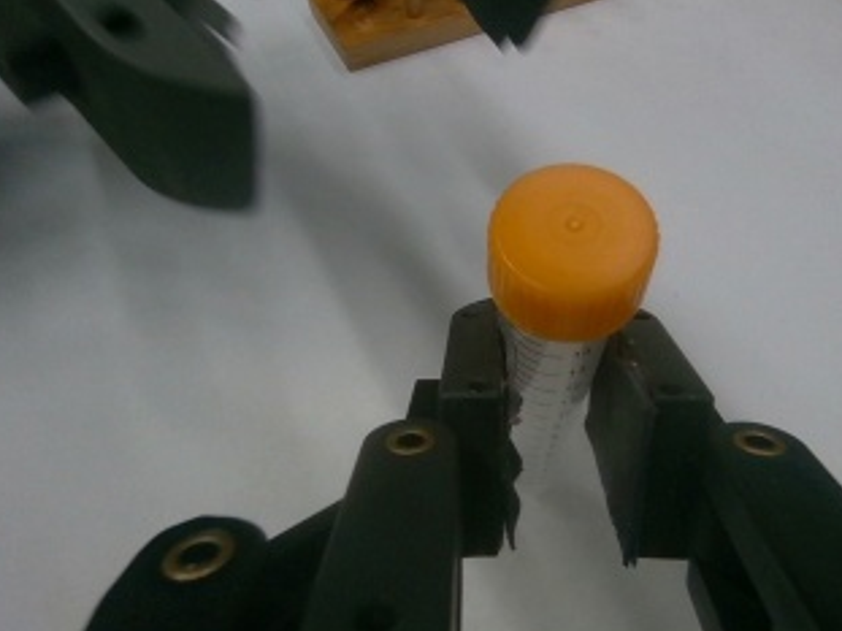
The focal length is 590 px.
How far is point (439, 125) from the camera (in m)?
0.29
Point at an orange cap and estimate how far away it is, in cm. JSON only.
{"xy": [575, 236], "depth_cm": 5.7}
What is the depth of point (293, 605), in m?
0.06
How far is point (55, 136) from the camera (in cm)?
29.3
